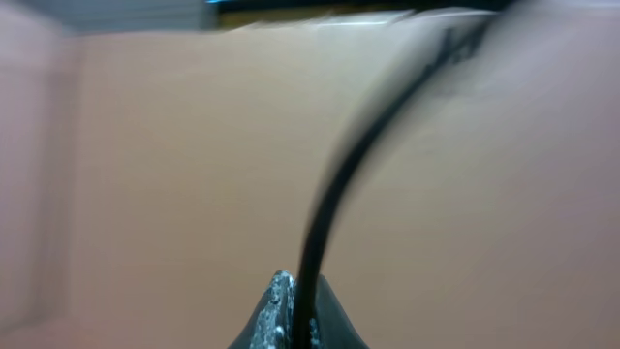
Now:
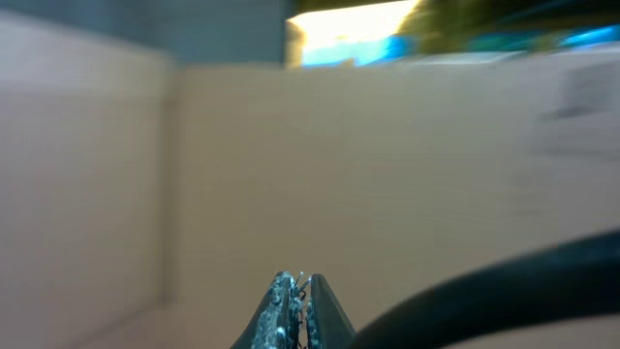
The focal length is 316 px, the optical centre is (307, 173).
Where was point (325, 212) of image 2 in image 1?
[223, 185]
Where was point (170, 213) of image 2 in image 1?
[36, 215]
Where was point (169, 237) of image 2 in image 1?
[31, 245]
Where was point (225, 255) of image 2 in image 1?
[108, 254]
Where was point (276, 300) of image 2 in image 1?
on the gripper
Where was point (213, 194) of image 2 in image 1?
[94, 184]
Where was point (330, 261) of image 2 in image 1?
[231, 236]
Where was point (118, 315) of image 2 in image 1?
out of view
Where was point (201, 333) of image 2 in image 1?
out of view
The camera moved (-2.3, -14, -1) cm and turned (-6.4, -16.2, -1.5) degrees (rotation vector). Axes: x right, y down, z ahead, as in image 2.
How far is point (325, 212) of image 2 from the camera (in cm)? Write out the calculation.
In image 1: (223, 185)
Lens distortion: small
Corrected for the turn = (223, 185) rotated by (6.4, 16.2, 1.5) degrees = (314, 149)
Shift in y = 149 − 212 = -63 px
Pixels from centre = 149 − 173 = -24 px
Depth = (focal length × move down − pixels from centre × move ahead) / shift = (316 × (-14) − (-24) × (-1)) / (-63) = (-4424 − 24) / (-63) = -4448 / (-63) = 70.6 cm
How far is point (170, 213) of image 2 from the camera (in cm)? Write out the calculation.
In image 1: (36, 215)
Lens distortion: small
Corrected for the turn = (36, 215) rotated by (6.4, 16.2, 1.5) degrees = (164, 170)
Shift in y = 170 − 213 = -43 px
Pixels from centre = 170 − 173 = -3 px
Depth = (focal length × move down − pixels from centre × move ahead) / shift = (316 × (-14) − (-3) × (-1)) / (-43) = (-4424 − 3) / (-43) = -4427 / (-43) = 103.0 cm
